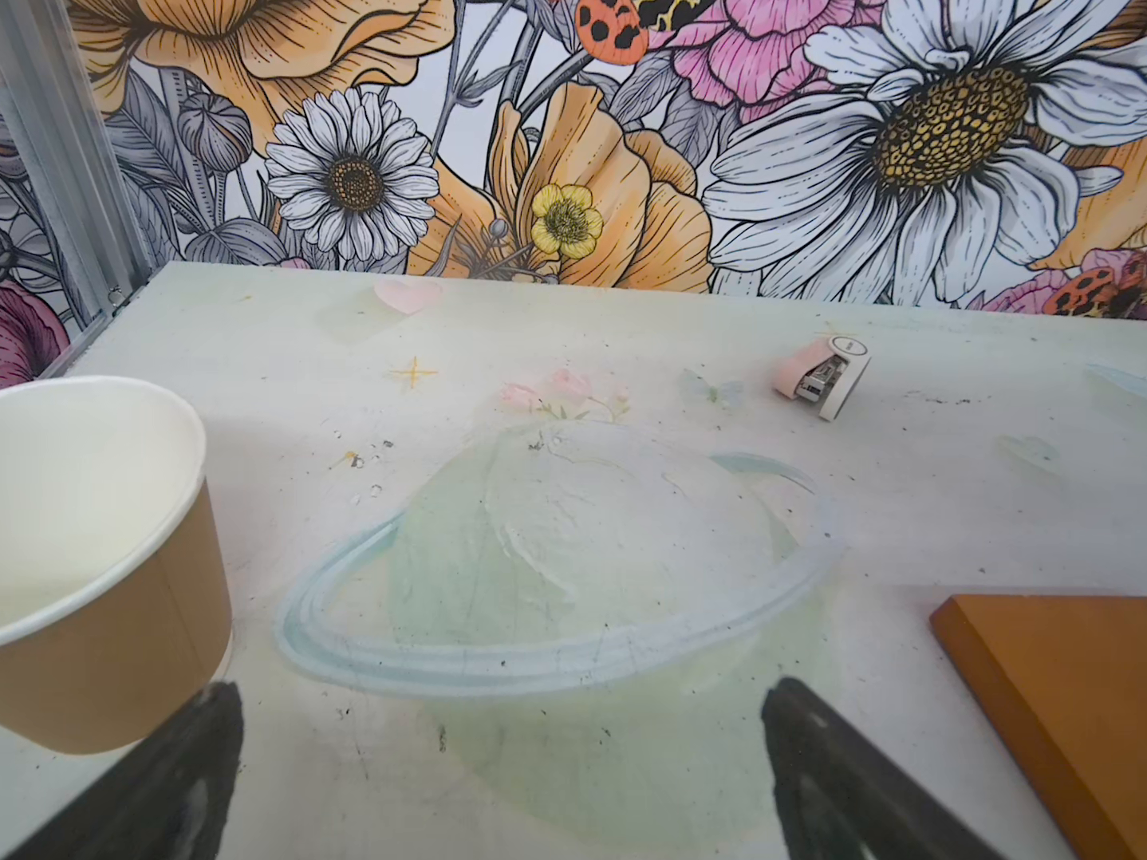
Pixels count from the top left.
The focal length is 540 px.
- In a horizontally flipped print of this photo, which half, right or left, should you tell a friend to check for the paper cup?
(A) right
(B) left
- A
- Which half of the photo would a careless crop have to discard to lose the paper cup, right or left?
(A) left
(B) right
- A
